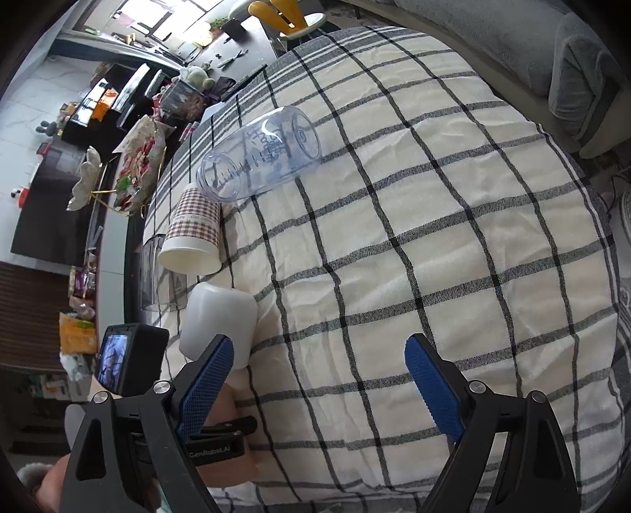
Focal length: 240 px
Q1. Please compare the spot at pixel (524,282) and the spot at pixel (197,245) and say which is nearer to the camera. Reply in plain English.
A1. The spot at pixel (524,282) is in front.

Q2. Please compare the spot at pixel (262,364) and the spot at pixel (524,272) and say which is nearer to the camera. Reply in plain English.
A2. The spot at pixel (524,272) is in front.

Q3. Please compare the spot at pixel (163,294) and the spot at pixel (482,328) and say which is nearer to the camera. Reply in plain English.
A3. The spot at pixel (482,328) is in front.

Q4. camera to the spot at pixel (190,229) distance pls
[centimeters] Reply in plain English.
A4. The depth is 21.6 centimetres.

